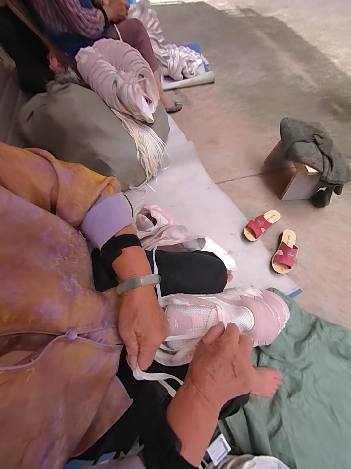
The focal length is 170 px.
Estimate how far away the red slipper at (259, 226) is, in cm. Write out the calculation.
Edges: (245, 238), (275, 210)
True size across the line of sight: about 20.6 cm
Apparent size = sqrt((275 - 245)^2 + (238 - 210)^2) = 41 px
Depth = focal length * true size / apparent size = 170 * 20.6 / 41 = 85.4 cm
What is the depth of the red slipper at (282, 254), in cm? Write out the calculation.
Edges: (293, 231), (277, 273)
True size across the line of sight: about 20.9 cm
Apparent size = sqrt((293 - 277)^2 + (273 - 231)^2) = 45 px
Depth = focal length * true size / apparent size = 170 * 20.9 / 45 = 79.0 cm
